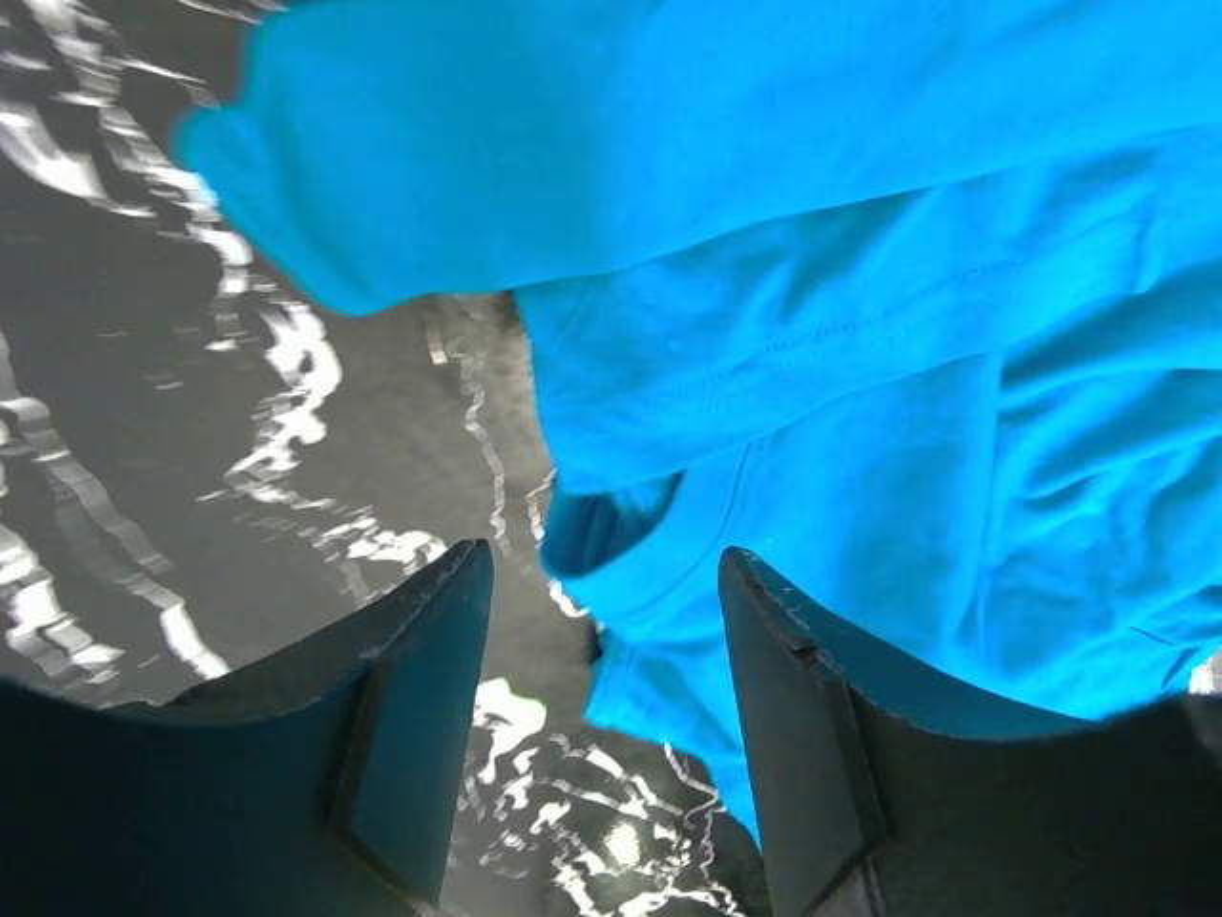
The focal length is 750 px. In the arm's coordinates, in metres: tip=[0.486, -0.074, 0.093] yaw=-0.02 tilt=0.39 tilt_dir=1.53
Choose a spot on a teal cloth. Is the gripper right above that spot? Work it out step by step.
Teal cloth: at (863, 272)
Going straight down, the gripper lands at: (604, 464)
Gap right in the image ≈ 0.064 m
Gap up in the image ≈ 0.043 m
Image right, in the arm's axes = (cos(yaw), sin(yaw)) = (cos(-0.02), sin(-0.02)) = (1.000, -0.020)
Image up, in the arm's axes = (-sin(yaw), cos(yaw)) = (0.020, 1.000)
Move = gap right · image right + gap up · image up = 0.064 · (1.000, -0.020) + 0.043 · (0.020, 1.000) = (0.065, 0.042) m
Goal = tip + move = (0.486, -0.074) + (0.065, 0.042) = (0.551, -0.032) m
Distance to move = √(0.065² + 0.042²) = 0.077 m
Lined up (within 0.02 m)? 0.077 ≥ 0.02, so no
